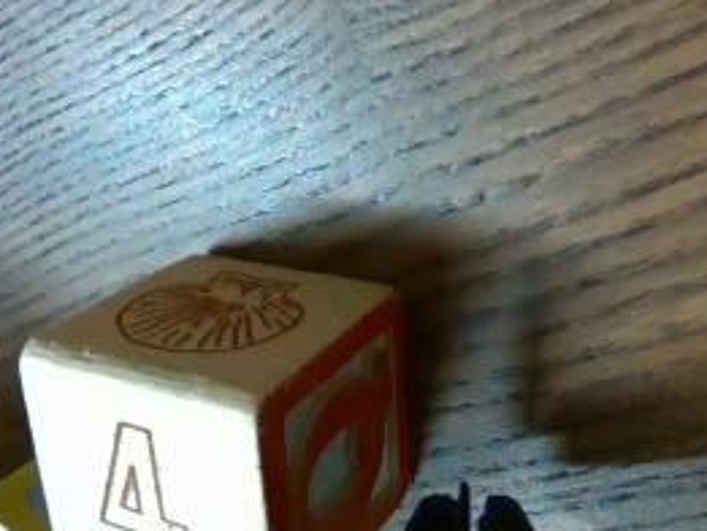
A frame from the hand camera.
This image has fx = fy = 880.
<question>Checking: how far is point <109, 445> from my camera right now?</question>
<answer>9.3 centimeters</answer>
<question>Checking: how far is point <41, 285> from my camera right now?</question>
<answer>13.9 centimeters</answer>
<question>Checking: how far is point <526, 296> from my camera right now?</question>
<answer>9.7 centimeters</answer>
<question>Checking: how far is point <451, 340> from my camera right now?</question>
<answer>10.4 centimeters</answer>
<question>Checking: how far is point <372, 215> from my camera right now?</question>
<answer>10.4 centimeters</answer>
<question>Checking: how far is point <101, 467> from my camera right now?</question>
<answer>9.5 centimeters</answer>
